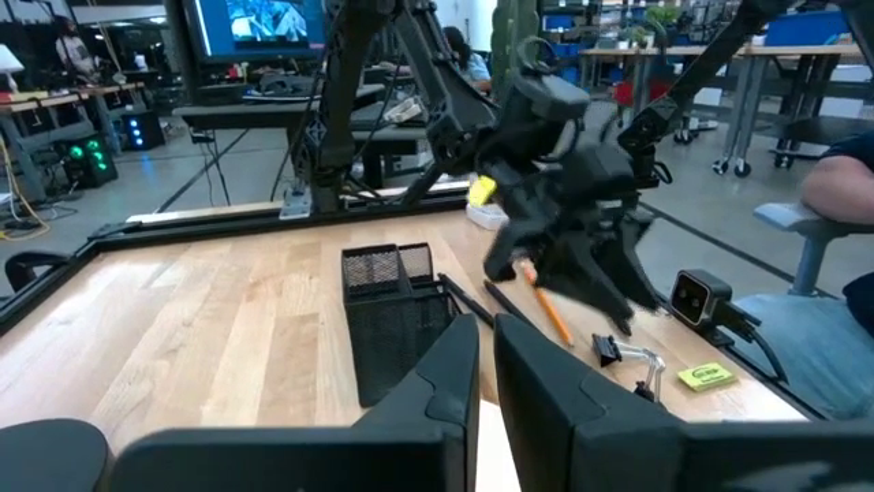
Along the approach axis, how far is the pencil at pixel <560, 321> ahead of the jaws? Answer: 307 mm or so.
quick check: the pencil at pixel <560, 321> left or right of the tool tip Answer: Right!
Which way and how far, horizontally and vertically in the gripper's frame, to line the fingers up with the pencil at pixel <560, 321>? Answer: Shift 112 mm to the right and 169 mm down.
